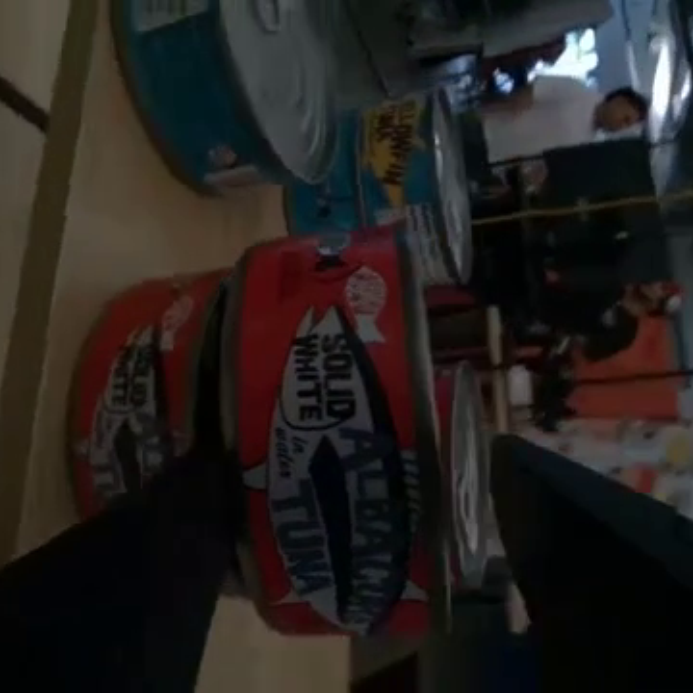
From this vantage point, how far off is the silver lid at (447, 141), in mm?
258
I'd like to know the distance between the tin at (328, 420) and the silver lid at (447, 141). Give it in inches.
7.5
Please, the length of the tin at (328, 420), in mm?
75
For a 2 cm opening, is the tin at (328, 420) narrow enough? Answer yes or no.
no
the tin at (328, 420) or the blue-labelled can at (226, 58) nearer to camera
tin
